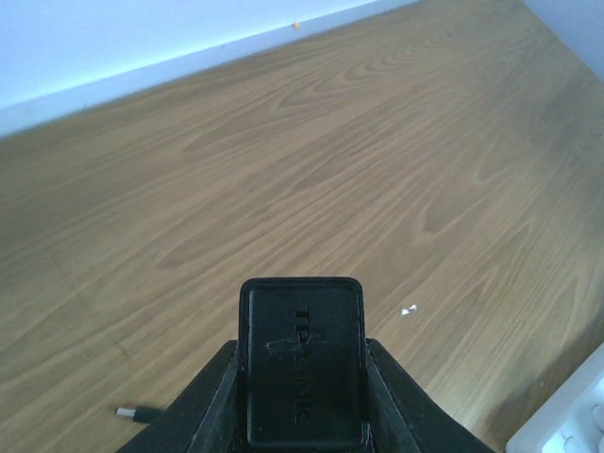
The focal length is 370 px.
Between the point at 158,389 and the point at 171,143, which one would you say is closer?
the point at 158,389

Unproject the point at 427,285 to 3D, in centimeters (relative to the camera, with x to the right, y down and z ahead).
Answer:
(10.5, 4.5, 30.6)

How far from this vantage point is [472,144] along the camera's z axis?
41.1cm

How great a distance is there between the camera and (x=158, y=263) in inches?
9.24

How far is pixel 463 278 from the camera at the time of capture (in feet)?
1.059

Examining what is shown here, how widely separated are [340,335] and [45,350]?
0.189 meters

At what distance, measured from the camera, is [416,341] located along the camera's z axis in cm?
28.0

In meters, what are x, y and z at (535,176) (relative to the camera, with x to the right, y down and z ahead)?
(0.276, -0.063, 0.431)

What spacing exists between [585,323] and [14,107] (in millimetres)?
510

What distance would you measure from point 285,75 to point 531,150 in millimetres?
320

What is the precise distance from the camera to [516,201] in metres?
0.397

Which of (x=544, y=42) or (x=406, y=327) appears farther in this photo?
(x=544, y=42)

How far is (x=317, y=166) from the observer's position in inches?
12.46

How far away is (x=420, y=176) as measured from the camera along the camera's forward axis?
0.358 m

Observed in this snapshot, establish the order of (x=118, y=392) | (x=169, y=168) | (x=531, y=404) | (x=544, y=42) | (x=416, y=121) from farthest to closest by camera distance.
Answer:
(x=544, y=42) → (x=416, y=121) → (x=531, y=404) → (x=169, y=168) → (x=118, y=392)

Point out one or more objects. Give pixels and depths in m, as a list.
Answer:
- black plug [302, 373]: 0.077 m

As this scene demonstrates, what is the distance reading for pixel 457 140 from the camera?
1.326ft

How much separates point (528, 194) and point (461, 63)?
0.641ft
